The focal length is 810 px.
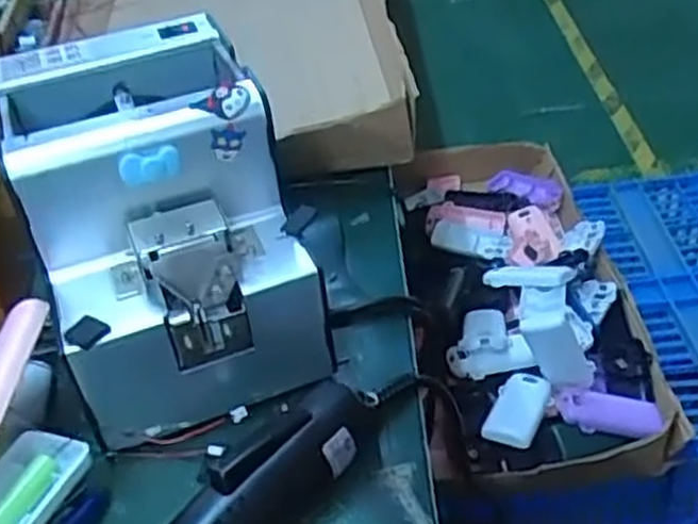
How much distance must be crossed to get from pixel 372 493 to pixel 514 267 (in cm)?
53.5

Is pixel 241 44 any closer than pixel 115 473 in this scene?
No

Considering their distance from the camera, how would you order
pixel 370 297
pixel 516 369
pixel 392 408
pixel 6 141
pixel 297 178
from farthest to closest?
pixel 516 369
pixel 297 178
pixel 370 297
pixel 392 408
pixel 6 141

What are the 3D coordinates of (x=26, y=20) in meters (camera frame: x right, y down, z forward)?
(-0.266, -0.199, 0.678)

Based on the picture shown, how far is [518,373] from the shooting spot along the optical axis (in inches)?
30.85

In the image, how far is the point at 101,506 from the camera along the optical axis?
392 mm

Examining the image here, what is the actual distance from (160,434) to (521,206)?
67.5 cm

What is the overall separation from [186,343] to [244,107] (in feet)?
0.381

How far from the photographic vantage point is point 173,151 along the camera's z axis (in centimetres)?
38.9

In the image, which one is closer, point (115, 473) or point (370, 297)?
point (115, 473)

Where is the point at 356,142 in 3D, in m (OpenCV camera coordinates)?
(0.006, -0.084, 0.570)

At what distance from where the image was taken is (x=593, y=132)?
6.575ft

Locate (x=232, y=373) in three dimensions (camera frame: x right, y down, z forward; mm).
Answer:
(-59, 56, 411)

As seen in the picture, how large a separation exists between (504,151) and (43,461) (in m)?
0.800

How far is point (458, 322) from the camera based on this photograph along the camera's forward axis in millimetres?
828

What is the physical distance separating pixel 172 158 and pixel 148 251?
0.047 meters

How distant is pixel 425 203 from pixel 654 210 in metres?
0.301

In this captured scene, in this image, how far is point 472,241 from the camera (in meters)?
0.968

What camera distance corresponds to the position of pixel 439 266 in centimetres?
90.7

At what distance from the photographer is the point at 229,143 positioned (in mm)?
397

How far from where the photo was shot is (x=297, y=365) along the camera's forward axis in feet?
1.395

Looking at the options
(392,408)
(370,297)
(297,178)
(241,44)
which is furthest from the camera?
(241,44)
